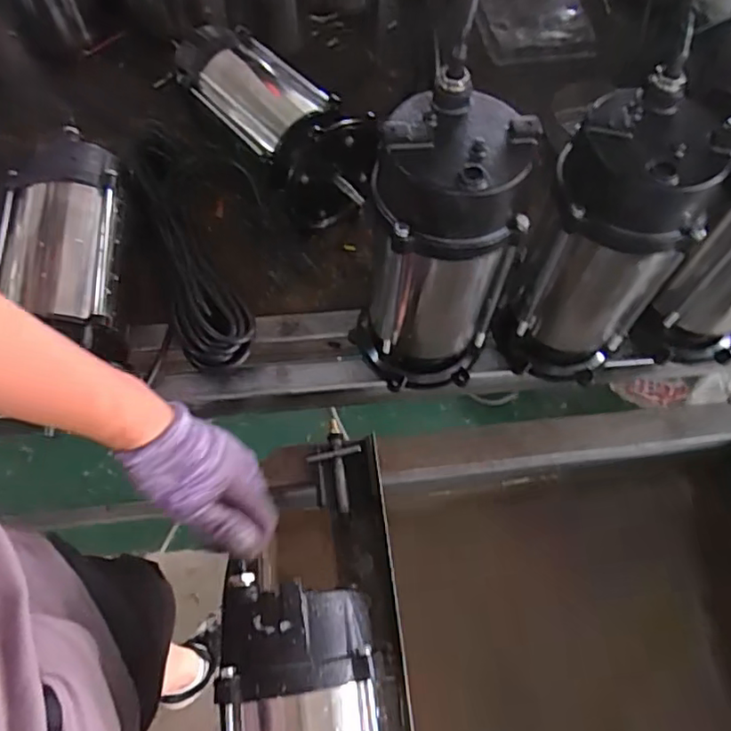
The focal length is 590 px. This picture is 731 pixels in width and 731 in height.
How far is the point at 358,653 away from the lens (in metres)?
0.42

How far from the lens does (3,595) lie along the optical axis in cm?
34.2

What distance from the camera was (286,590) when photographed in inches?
16.87

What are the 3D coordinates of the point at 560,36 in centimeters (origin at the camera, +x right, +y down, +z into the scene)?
(30.5, -51.3, 91.7)

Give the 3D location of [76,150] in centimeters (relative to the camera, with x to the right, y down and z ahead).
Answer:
(-31.6, -23.5, 65.6)

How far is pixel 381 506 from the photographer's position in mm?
569

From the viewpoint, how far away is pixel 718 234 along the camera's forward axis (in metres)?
0.57

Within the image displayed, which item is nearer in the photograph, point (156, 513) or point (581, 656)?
point (581, 656)

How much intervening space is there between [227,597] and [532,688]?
0.30m

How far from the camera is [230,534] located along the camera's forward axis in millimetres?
451

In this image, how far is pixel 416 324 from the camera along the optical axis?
57.6 centimetres

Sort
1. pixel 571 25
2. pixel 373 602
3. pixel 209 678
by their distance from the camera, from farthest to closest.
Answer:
pixel 209 678 → pixel 571 25 → pixel 373 602

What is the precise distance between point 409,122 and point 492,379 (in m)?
0.32

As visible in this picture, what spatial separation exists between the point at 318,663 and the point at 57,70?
0.96 meters

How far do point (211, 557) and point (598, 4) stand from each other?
52.07 inches

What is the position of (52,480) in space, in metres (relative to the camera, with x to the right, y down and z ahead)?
(-0.750, 0.277, 1.436)

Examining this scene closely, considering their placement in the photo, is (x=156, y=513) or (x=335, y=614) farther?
(x=156, y=513)

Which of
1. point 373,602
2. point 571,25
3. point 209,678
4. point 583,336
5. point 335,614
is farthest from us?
point 209,678

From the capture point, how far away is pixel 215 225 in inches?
29.85

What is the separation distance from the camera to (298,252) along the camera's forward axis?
0.72 meters

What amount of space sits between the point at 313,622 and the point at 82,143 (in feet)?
1.82

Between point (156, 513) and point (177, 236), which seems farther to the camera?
point (156, 513)

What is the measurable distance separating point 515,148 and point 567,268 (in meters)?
0.14
